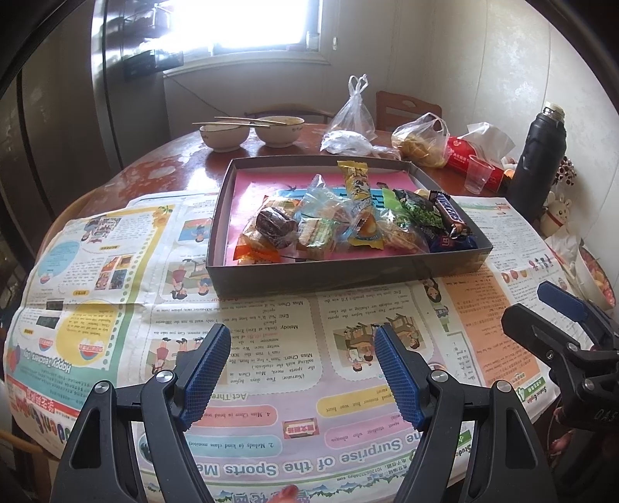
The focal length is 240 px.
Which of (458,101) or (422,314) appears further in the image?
(458,101)

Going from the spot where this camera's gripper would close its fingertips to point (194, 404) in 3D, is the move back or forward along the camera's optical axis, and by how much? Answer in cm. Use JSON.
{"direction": "back", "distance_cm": 6.5}

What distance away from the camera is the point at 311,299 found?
0.202 meters

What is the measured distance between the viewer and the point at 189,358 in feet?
0.266

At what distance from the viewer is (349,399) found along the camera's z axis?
0.474 feet

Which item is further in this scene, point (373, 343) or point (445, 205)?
point (445, 205)

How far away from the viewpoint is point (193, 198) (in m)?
0.315

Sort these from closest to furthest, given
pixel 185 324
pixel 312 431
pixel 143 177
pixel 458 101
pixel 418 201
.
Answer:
pixel 312 431 → pixel 185 324 → pixel 418 201 → pixel 143 177 → pixel 458 101

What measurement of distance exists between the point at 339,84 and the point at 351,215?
4.191 feet

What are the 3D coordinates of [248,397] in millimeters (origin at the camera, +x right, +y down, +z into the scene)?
(-38, 90, 142)

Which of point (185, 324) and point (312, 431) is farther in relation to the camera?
point (185, 324)

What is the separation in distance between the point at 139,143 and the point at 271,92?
0.737 metres

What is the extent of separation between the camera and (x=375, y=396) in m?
0.146

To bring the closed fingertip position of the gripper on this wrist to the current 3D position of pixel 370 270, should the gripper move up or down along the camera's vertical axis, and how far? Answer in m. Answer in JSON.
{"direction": "up", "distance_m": 0.030}

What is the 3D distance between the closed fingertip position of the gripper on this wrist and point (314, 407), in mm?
62

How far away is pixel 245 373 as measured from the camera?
0.505 feet

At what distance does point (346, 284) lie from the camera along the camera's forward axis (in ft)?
0.681

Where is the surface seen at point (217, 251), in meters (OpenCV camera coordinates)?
(-0.078, -0.012, 0.203)

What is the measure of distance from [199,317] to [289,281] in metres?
0.082

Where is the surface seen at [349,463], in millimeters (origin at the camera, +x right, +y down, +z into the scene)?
(29, 126, 112)

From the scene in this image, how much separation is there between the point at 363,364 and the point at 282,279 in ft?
0.300

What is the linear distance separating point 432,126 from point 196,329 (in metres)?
0.602

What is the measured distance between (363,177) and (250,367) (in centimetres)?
22.6

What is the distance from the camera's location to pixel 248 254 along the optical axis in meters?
0.206

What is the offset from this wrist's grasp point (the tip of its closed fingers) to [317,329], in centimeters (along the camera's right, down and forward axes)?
(1.1, 1.6, 5.4)

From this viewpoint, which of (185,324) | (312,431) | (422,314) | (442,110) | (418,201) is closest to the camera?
(312,431)

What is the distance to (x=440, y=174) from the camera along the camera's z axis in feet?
1.502
